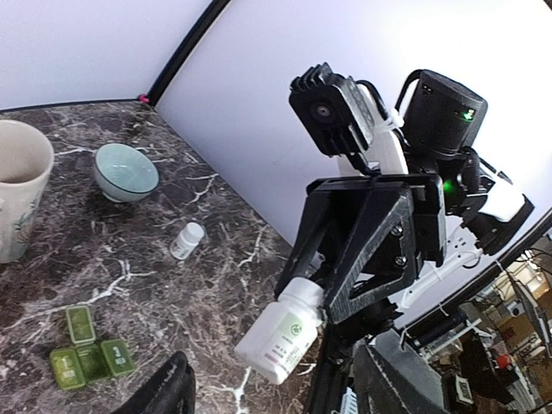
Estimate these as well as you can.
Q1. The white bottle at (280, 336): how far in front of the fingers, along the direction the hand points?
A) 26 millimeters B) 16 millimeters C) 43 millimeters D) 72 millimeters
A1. A

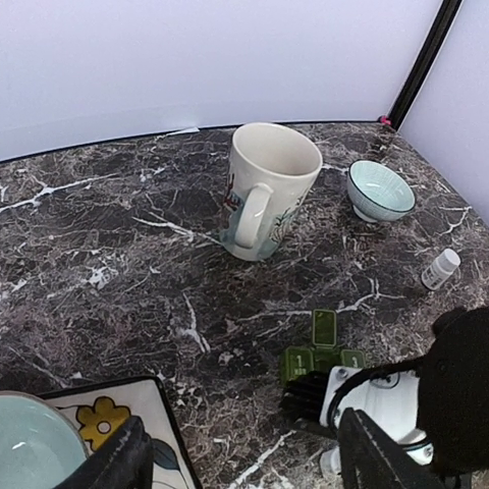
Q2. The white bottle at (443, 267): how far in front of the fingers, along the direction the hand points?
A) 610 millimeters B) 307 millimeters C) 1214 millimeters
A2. B

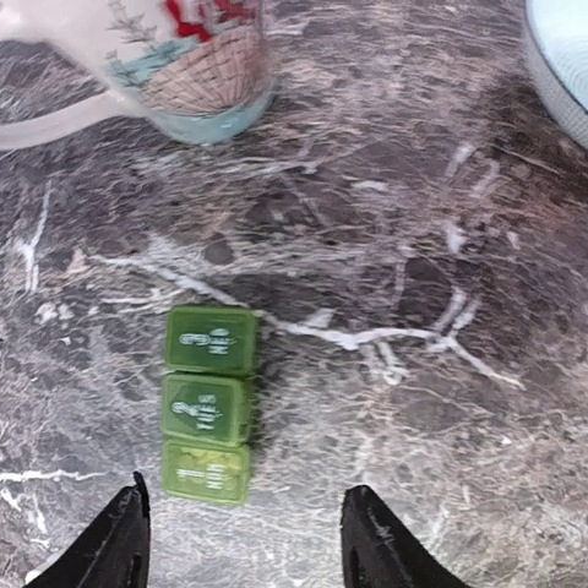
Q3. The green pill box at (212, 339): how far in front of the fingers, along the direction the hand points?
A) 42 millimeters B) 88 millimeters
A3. B

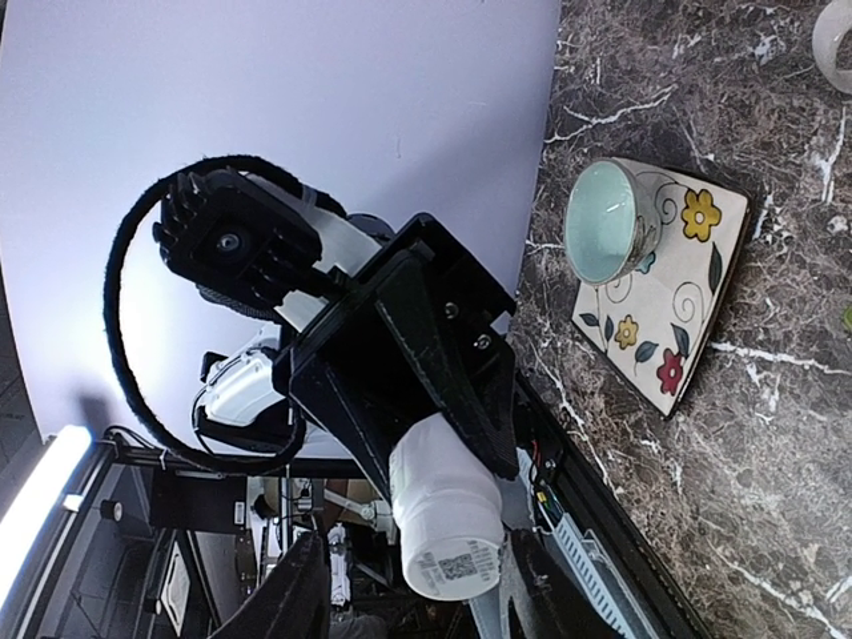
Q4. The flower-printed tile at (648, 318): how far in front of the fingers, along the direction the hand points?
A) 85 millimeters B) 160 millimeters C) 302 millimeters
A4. C

